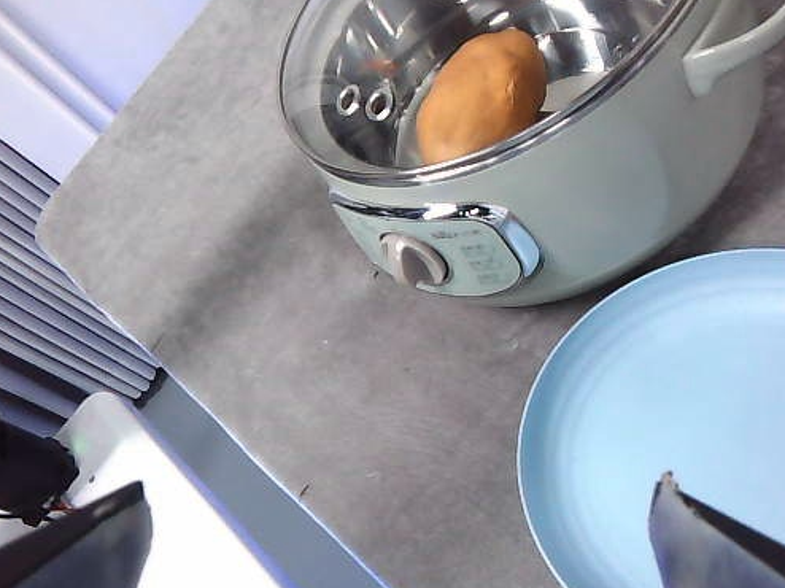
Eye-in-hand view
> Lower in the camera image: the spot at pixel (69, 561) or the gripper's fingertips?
The spot at pixel (69, 561).
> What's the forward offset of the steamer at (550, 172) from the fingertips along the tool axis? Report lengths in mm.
214 mm.
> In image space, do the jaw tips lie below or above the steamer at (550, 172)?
Below.
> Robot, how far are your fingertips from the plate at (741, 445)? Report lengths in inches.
10.1 in.
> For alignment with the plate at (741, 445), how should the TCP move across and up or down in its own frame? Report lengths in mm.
158 mm to the right and 86 mm down.
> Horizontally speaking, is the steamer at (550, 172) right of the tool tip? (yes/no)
Yes.
